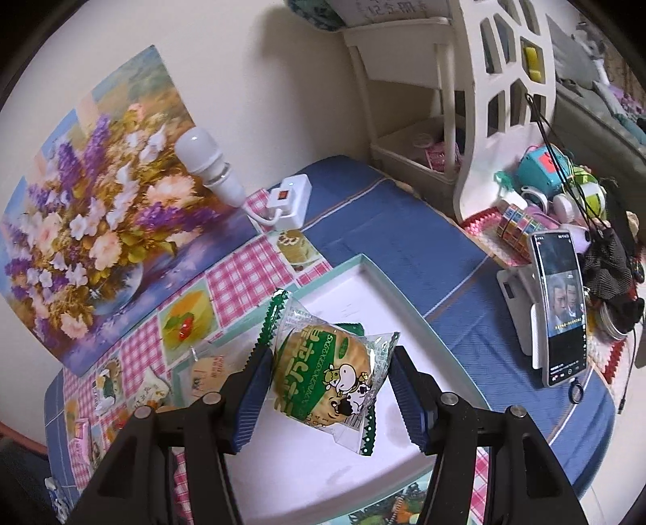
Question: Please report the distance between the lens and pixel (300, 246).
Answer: Pixel (300, 246) sits 0.364 metres from the camera.

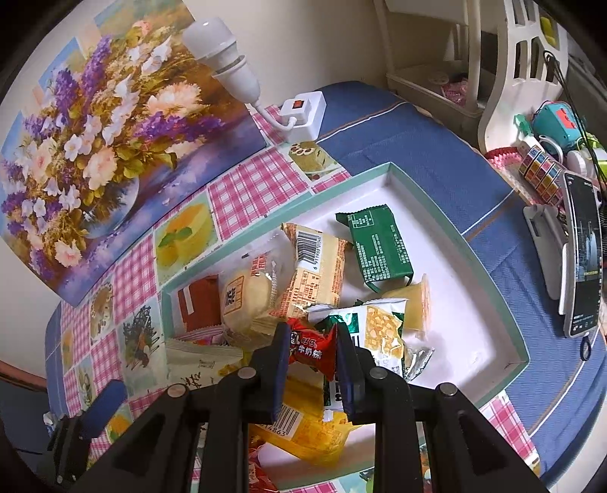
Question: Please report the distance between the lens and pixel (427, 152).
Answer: Pixel (427, 152) sits 0.244 metres from the camera.

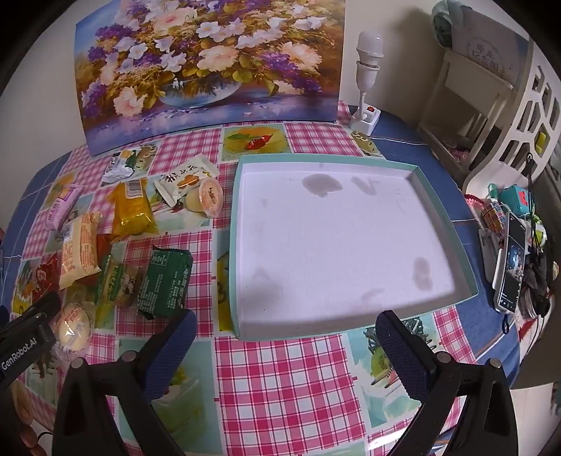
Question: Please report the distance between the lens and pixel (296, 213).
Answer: Pixel (296, 213) sits 0.264 metres from the camera.

